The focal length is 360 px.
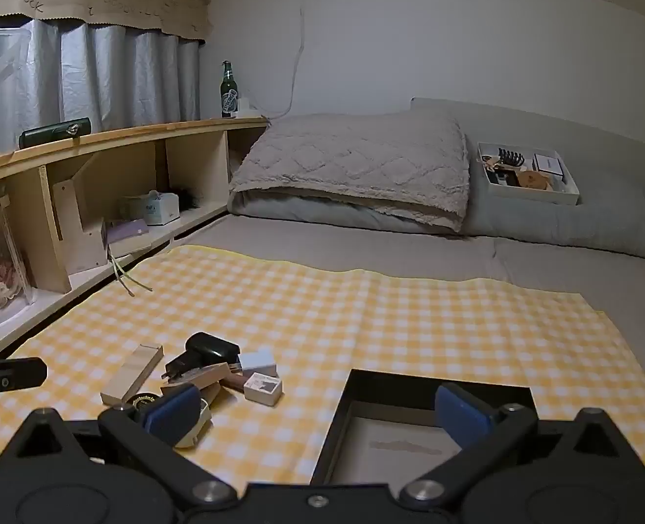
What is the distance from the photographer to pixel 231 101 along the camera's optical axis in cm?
135.8

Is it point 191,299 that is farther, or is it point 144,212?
point 144,212

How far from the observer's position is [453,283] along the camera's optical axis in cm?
72.0

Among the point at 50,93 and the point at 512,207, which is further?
the point at 512,207

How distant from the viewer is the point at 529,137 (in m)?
1.143

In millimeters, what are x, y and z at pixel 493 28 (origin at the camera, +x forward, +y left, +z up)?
(1058, -637, 896)

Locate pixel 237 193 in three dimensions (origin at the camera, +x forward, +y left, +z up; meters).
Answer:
(1.146, 0.273, 0.223)

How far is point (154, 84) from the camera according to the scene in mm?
1110

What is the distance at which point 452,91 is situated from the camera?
119.7 cm

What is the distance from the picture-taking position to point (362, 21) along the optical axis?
3.862 ft

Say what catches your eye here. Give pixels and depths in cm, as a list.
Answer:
- black box (416,438): 35.0 cm

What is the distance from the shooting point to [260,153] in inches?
42.78

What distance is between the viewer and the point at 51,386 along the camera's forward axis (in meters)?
0.371

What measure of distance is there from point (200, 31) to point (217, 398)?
58.93 inches

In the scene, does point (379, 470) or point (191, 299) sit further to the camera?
point (191, 299)

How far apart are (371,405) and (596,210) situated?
1.046 metres

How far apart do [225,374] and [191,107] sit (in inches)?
52.31

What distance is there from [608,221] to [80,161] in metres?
1.450
